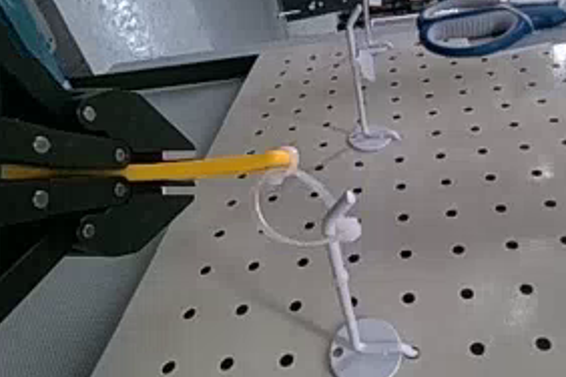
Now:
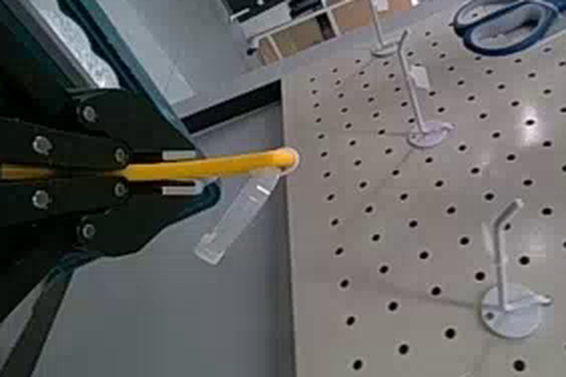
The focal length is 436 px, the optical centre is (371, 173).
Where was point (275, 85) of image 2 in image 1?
[249, 59]
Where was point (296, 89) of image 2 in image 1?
[266, 67]
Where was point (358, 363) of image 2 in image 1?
[169, 366]
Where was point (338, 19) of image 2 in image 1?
hidden
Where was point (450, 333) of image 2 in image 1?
[287, 361]
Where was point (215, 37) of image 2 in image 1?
[259, 28]
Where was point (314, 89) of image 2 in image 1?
[283, 70]
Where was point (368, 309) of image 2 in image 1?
[214, 307]
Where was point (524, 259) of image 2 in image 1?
[409, 297]
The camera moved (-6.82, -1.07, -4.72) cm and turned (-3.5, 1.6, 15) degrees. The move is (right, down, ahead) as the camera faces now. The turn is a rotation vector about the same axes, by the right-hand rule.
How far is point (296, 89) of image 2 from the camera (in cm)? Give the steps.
In image 1: (266, 67)
Lens distortion: small
With the camera's turn undone = (266, 67) rotated by (3.5, -1.6, -15) degrees = (223, 71)
Parallax in x = 223 − 296 = -73 px
Pixels from centre = 223 − 371 = -148 px
Depth = (focal length × move right − pixels from centre × move ahead) ÷ parallax = (436 × (-6.82) − (-148) × (-4.72)) ÷ (-73) = (-2973.52 − 698.56) ÷ (-73) = -3672.08 ÷ (-73) = 50.3 cm
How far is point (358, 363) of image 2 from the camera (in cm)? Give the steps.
In image 1: (169, 366)
Lens distortion: small
With the camera's turn undone = (169, 366) rotated by (3.5, -1.6, -15) degrees = (213, 383)
Parallax in x = 213 − 358 = -145 px
Pixels from centre = 213 − 371 = -158 px
Depth = (focal length × move right − pixels from centre × move ahead) ÷ parallax = (436 × (-6.82) − (-158) × (-4.72)) ÷ (-145) = (-2973.52 − 745.76) ÷ (-145) = -3719.28 ÷ (-145) = 25.7 cm
